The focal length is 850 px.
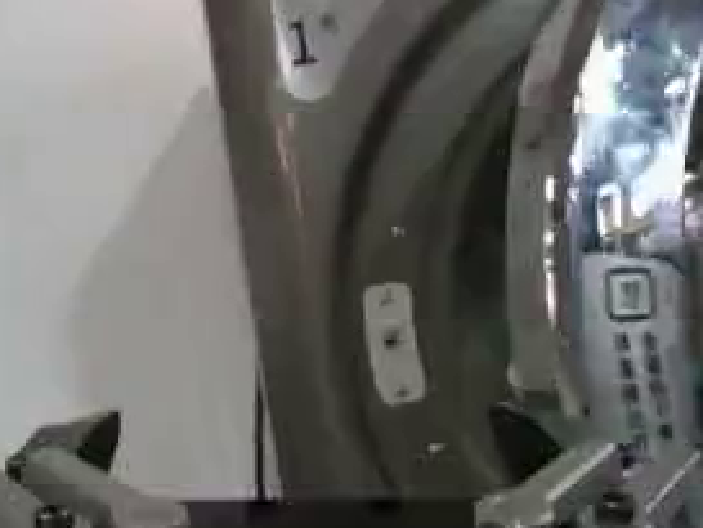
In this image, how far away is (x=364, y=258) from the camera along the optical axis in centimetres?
62.9

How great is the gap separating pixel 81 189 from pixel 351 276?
885 millimetres

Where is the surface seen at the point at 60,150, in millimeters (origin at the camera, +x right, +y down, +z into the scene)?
(-489, -190, 1382)

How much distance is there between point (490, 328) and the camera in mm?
609

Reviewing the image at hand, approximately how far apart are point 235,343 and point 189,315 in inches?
3.50

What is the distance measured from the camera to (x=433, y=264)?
0.62 m

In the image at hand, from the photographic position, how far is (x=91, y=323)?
53.87 inches

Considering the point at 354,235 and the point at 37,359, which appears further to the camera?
the point at 37,359

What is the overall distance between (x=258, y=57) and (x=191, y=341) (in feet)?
2.63

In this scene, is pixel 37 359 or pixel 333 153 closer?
pixel 333 153

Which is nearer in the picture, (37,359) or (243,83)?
(243,83)

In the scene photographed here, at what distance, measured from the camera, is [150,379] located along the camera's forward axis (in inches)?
53.86

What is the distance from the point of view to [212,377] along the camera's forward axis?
4.507 ft

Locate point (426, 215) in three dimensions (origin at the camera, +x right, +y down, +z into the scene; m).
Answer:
(0.053, -0.036, 0.630)

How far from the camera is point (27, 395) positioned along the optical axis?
1356mm

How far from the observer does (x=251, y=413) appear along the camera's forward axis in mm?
1373

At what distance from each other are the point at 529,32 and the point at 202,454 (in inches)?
37.32

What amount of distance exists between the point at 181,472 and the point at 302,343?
0.81m

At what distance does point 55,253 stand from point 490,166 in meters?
0.96

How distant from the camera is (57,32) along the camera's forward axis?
4.569 ft

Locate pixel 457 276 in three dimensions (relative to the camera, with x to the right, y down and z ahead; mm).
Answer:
(74, 9, 618)
